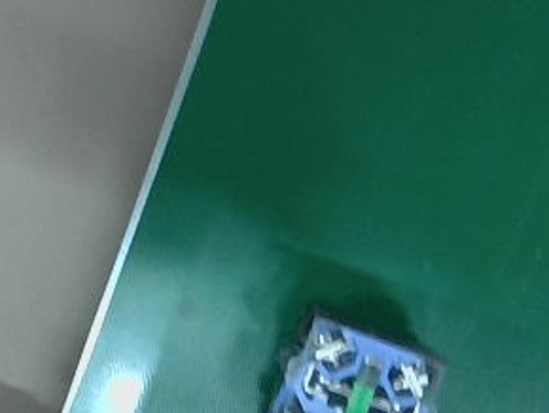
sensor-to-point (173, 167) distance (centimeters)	22.5
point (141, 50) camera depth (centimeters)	29.4
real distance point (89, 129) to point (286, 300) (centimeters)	10.7
